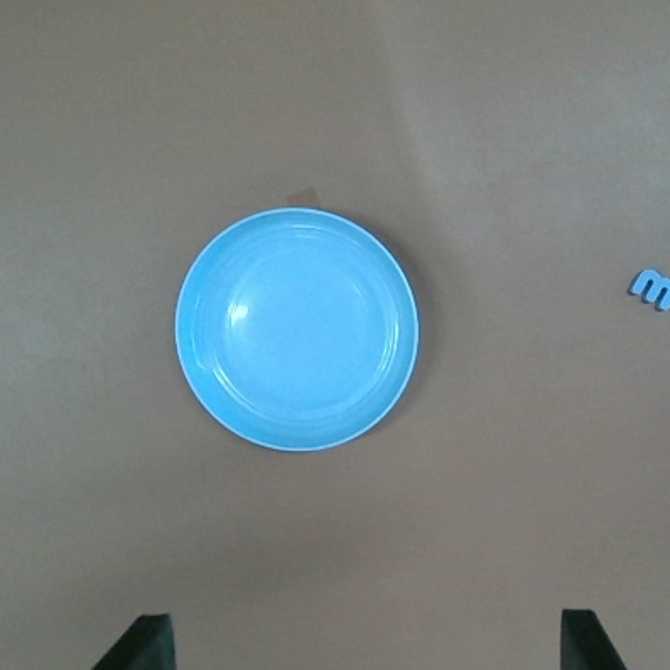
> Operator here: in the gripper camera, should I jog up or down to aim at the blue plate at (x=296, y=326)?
up
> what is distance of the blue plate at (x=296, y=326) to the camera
approx. 54.9 centimeters
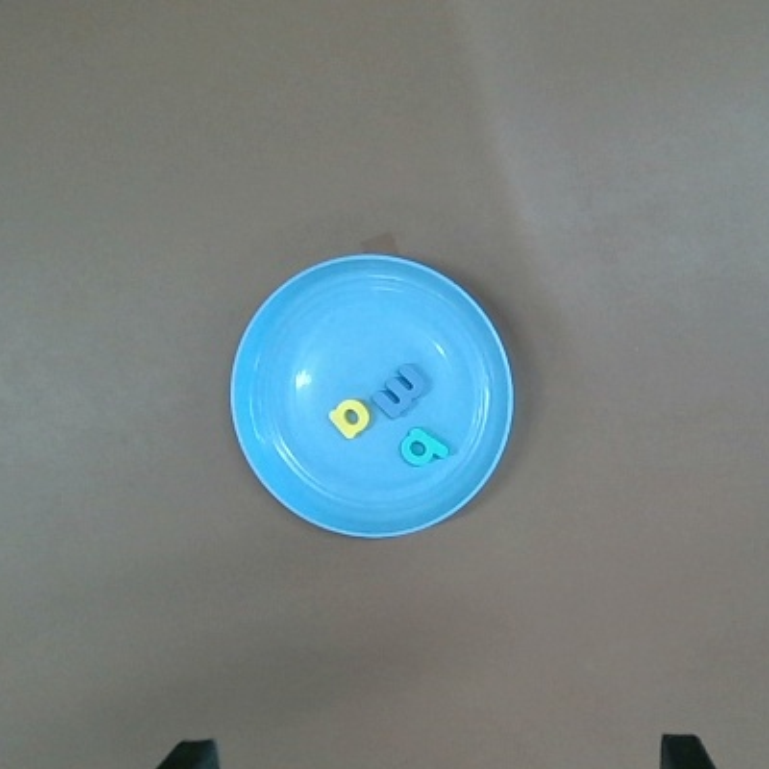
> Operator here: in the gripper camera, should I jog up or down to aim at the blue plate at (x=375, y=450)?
up
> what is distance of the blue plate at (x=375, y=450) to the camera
approx. 54.6 centimeters
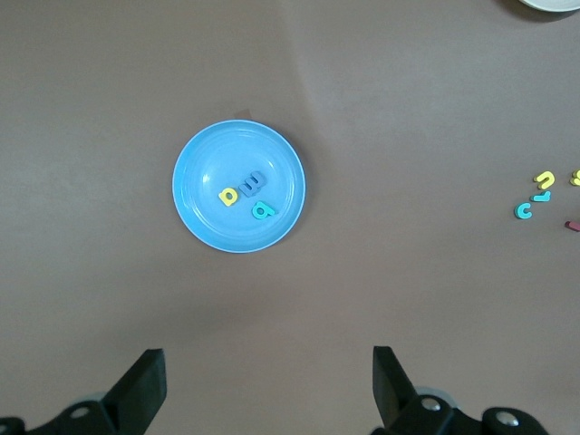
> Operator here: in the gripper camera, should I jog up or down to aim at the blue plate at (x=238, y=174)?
up
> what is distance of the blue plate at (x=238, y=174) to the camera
approx. 53.8 centimeters
